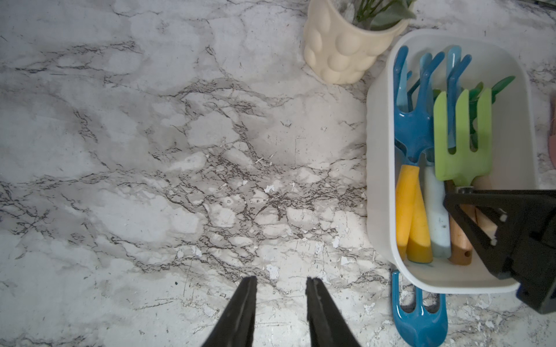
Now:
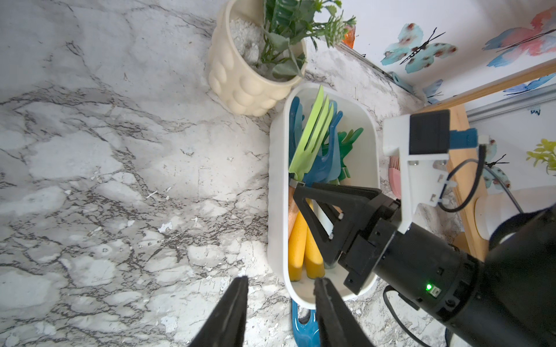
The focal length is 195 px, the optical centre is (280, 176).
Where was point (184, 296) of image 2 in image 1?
[283, 251]
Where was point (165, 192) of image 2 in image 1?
[269, 159]
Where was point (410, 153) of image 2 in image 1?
moved
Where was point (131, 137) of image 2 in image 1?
[245, 113]
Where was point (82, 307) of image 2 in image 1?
[216, 241]
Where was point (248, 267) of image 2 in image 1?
[342, 236]
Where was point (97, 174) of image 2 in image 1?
[223, 143]
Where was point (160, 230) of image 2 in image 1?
[265, 190]
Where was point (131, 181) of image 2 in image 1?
[245, 148]
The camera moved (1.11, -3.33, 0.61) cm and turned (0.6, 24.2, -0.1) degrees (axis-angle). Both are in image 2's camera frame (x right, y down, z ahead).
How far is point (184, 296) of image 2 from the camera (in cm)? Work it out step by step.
Match in image 1: (283, 251)
Lens distortion: small, but non-square pixels can throw off triangulation
Depth by eye ≈ 20.5 cm
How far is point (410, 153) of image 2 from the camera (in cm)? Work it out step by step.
Match in image 1: it moved, so can't triangulate
Depth by eye ≈ 14.0 cm
